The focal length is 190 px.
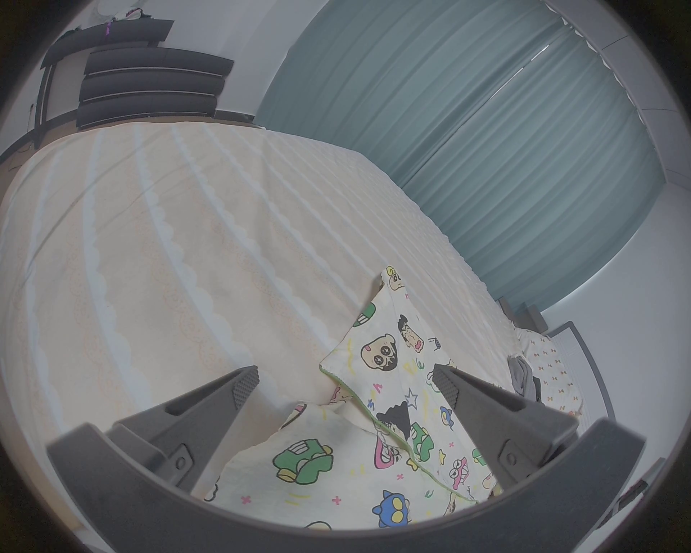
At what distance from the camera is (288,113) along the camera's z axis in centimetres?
133.2

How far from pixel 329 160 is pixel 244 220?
0.492 metres

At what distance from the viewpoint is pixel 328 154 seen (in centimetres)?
62.2

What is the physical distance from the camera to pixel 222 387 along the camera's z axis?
6.2 cm

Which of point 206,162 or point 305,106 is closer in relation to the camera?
point 206,162

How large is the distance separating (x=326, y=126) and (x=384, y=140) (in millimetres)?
512

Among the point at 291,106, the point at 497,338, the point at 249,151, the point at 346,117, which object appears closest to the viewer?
the point at 249,151

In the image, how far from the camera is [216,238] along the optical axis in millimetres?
176

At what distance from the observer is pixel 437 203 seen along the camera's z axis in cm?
123.1

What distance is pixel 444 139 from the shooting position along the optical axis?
1.006 m

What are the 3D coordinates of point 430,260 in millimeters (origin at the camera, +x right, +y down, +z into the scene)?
(280, -52, 573)

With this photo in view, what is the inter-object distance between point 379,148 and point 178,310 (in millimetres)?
1516

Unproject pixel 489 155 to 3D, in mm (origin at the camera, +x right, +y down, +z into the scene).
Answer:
(990, -824, 923)

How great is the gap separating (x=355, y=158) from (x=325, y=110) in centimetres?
86.5

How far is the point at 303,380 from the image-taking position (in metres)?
0.152

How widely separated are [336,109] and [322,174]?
126.7 centimetres

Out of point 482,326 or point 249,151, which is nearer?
point 249,151

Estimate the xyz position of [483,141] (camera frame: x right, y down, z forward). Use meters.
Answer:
(0.939, -0.912, 0.898)

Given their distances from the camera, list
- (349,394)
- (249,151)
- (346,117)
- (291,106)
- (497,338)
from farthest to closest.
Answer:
(291,106)
(346,117)
(497,338)
(249,151)
(349,394)

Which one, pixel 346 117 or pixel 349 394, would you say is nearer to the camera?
pixel 349 394

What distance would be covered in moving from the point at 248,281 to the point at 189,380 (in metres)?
0.104

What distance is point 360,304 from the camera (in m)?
0.252

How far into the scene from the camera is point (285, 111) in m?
1.331
